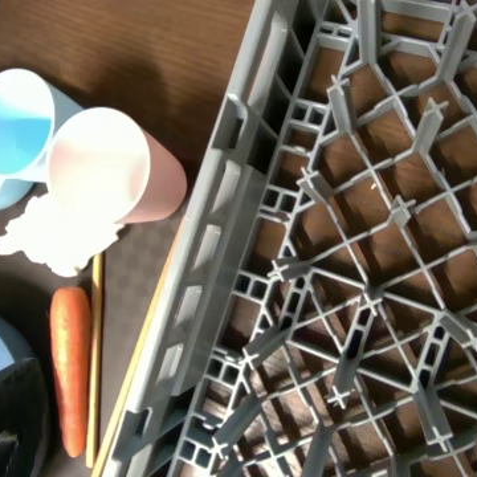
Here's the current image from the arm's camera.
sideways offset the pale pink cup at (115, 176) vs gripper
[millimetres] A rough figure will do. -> left: 113 millimetres
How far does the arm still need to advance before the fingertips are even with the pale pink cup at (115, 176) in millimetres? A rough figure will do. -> about 234 millimetres
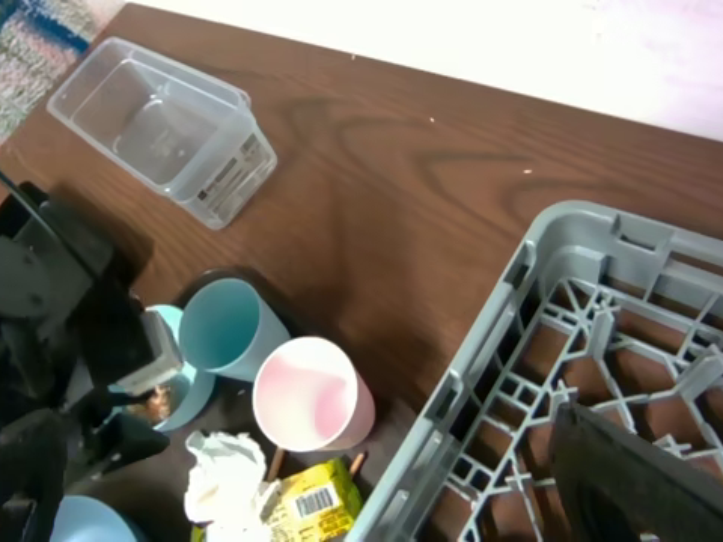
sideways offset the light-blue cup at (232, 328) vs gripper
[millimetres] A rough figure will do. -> left: 66 millimetres
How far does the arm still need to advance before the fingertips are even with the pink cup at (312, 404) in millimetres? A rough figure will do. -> about 221 millimetres
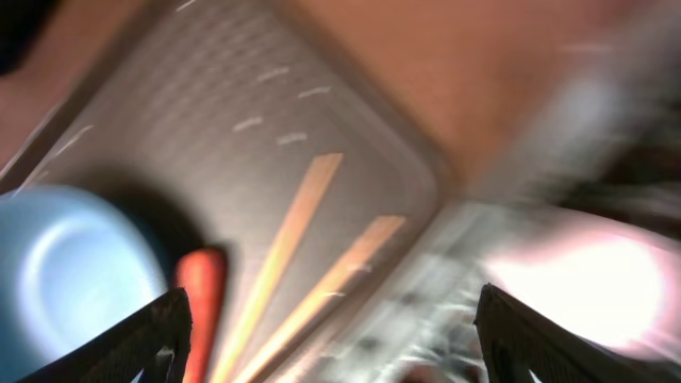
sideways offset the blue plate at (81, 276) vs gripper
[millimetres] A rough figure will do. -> left: 233 millimetres
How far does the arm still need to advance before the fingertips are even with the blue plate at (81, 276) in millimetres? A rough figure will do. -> about 176 millimetres
